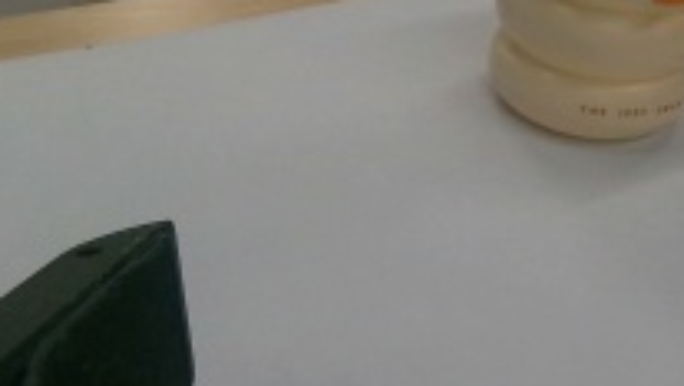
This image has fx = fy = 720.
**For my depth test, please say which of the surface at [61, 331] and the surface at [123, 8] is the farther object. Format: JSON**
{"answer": "surface at [123, 8]"}

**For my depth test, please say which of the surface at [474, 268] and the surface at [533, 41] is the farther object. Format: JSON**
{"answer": "surface at [533, 41]"}

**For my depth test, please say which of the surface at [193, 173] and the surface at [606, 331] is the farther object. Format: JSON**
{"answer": "surface at [193, 173]"}

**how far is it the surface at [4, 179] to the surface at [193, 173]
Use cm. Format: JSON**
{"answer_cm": 7.1}

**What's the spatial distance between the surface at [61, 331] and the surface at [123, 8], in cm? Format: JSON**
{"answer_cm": 45.0}

